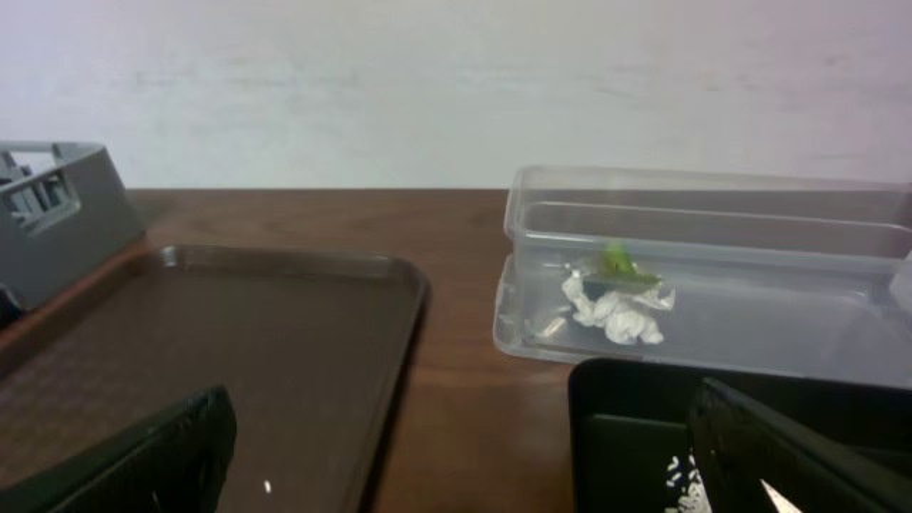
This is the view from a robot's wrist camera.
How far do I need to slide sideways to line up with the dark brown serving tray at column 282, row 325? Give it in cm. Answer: Approximately 13.8cm left.
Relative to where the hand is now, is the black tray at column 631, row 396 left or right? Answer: From what I can see, right.
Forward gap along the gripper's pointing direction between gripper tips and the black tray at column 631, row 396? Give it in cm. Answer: It's 15.3cm.
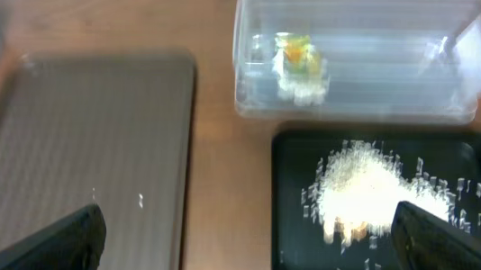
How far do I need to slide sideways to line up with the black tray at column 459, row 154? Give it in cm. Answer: Approximately 27.1cm right.
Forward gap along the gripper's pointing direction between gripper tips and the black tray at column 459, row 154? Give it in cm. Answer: It's 24.5cm.
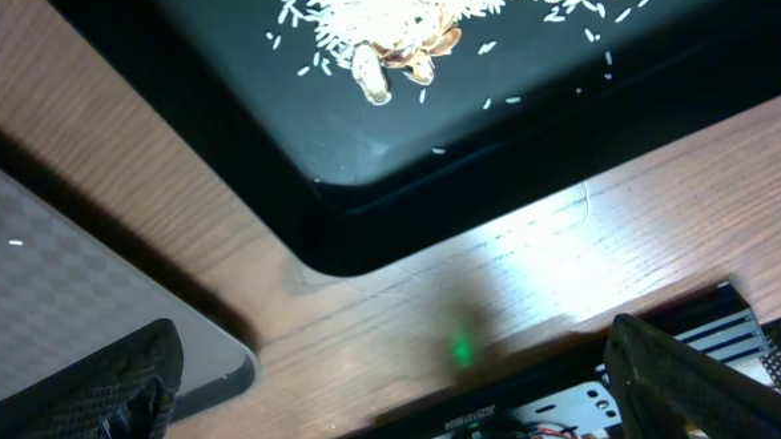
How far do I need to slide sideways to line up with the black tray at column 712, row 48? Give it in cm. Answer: Approximately 14.0cm right.
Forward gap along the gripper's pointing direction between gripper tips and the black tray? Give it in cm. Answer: It's 12.2cm.
